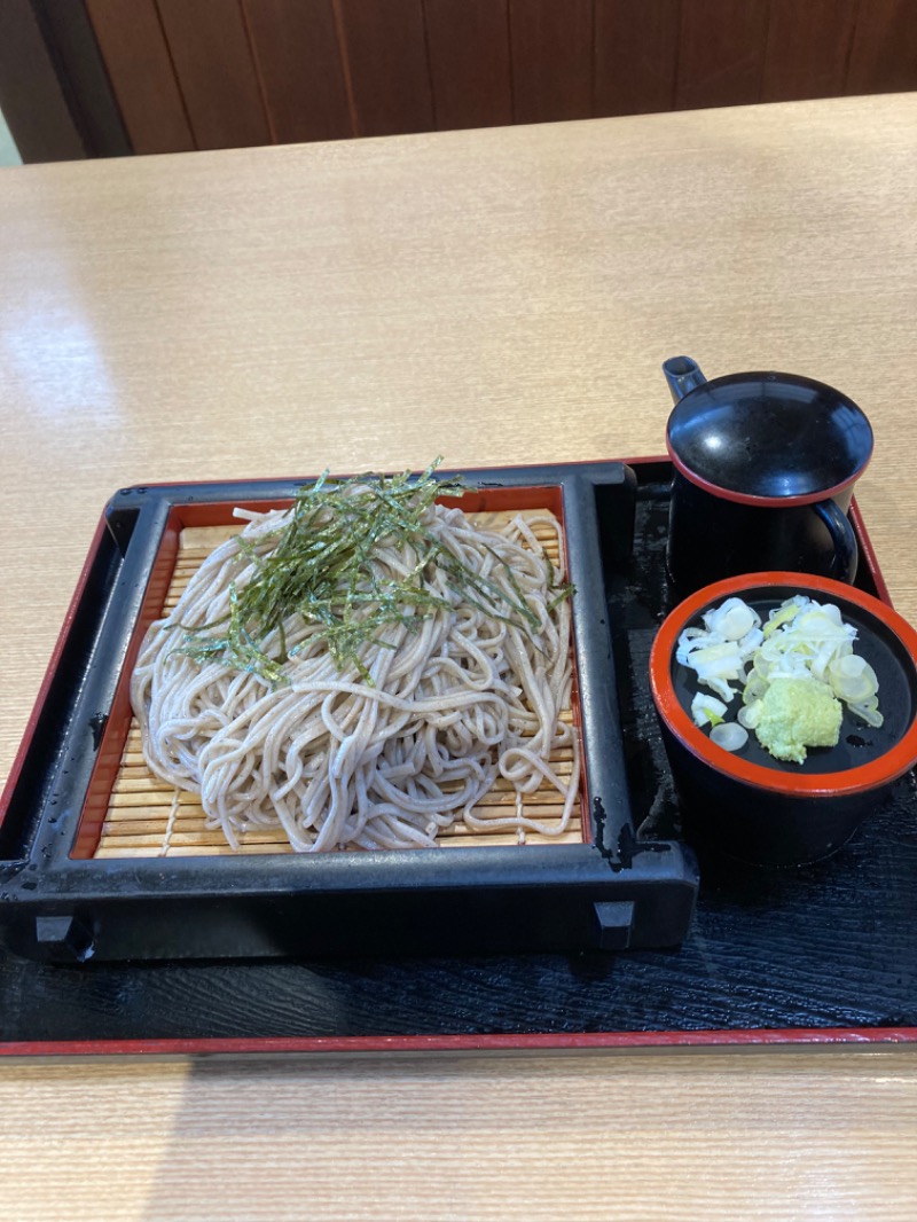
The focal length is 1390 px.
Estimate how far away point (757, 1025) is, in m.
0.492
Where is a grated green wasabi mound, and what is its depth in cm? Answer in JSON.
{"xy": [798, 718], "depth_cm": 48.7}
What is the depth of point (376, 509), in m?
0.601
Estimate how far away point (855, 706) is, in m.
0.502
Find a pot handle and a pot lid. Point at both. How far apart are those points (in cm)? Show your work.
Pot handle: pixel (839, 540), depth: about 55.4 cm
Pot lid: pixel (769, 437), depth: about 55.8 cm
Gap in the image plane: about 5.0 cm
Depth gap = 55.8 - 55.4 = 0.4 cm
Straight-line distance = sqrt(gap in the image plane^2 + depth gap^2) = sqrt(5.0^2 + 0.4^2) = 5.0 cm
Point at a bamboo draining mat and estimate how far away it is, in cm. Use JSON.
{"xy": [182, 814], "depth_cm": 55.5}
